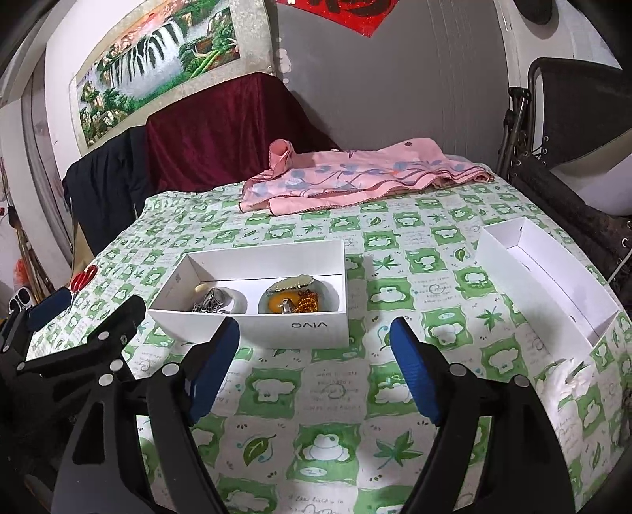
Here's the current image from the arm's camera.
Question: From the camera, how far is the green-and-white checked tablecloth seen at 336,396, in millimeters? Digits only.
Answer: 152

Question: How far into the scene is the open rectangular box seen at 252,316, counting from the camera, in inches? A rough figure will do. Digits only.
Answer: 7

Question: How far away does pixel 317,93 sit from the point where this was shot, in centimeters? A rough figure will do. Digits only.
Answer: 62

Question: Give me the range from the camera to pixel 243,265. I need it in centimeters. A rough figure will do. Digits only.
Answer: 26

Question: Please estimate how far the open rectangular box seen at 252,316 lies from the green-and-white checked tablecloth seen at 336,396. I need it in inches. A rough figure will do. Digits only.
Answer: 3

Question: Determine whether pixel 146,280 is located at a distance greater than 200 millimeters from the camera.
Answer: Yes.

